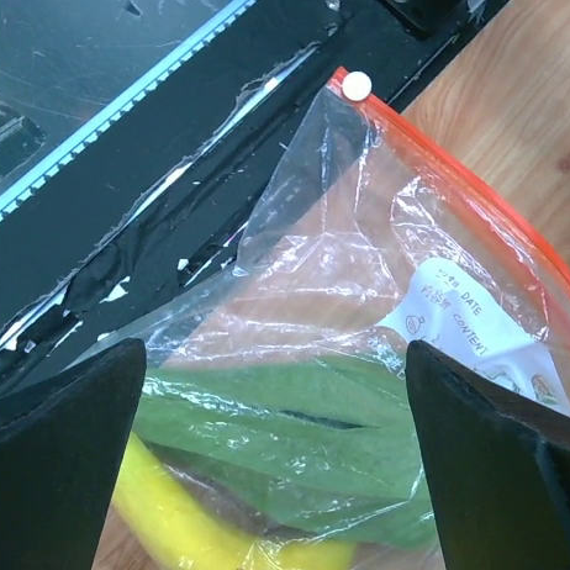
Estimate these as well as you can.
Q: If you covered the half of the photo that doesn't show the white label seen at column 447, row 309, which half would stay visible, left or right?
A: right
Q: A stop to keep the white label seen at column 447, row 309 from being dragged toward the gripper should go on which side of the white label seen at column 447, row 309, left or right, in the camera's view?
A: left
